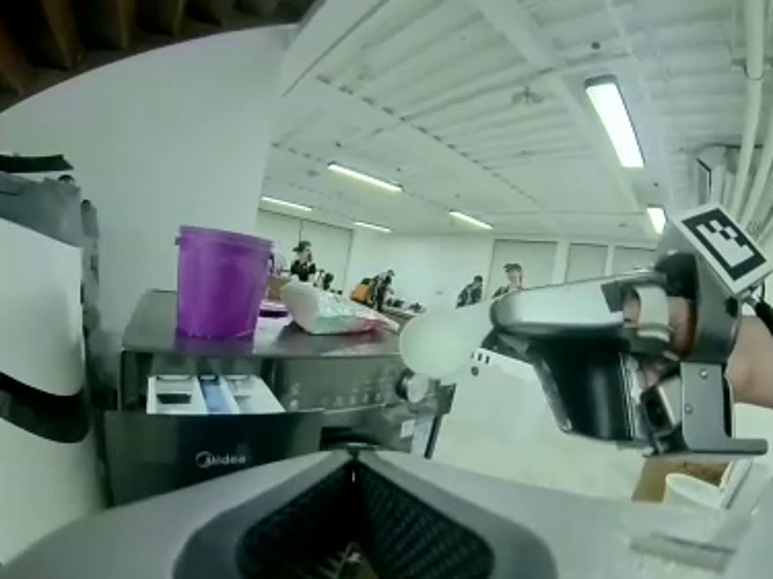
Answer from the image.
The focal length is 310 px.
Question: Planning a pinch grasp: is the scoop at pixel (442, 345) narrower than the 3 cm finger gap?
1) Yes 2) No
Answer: 2)

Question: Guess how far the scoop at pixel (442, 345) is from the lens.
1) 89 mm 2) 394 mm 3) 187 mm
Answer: 3)

